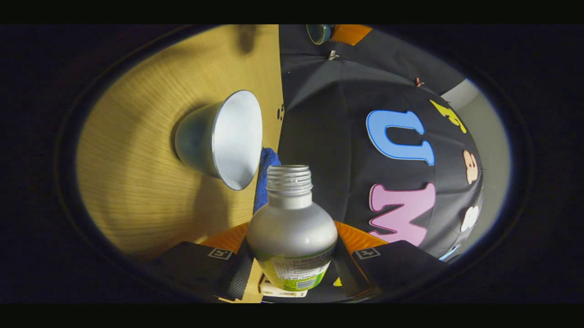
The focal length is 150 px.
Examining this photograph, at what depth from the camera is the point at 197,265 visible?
2.22 inches

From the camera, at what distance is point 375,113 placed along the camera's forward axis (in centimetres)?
53.5

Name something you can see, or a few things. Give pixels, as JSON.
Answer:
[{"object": "teacup", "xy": [221, 139]}]

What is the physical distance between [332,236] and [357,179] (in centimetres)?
48.1

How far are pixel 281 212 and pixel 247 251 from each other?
0.044m

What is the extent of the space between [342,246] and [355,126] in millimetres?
608

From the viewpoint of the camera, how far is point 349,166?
0.536m

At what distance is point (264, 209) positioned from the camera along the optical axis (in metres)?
0.101

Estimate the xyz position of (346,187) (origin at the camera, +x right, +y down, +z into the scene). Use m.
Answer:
(0.219, 0.040, 0.527)

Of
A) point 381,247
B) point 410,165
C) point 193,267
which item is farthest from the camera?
point 410,165

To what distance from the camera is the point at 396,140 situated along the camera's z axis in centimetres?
50.8

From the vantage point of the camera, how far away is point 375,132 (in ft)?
1.749

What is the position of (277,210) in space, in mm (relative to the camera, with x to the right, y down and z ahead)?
(-7, 24, 96)

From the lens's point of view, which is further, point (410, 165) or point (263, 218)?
point (410, 165)

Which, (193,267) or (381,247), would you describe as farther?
(381,247)

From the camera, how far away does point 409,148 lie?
1.560 feet

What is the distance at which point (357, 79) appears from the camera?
0.544 meters

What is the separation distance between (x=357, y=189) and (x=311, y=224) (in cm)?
48.6
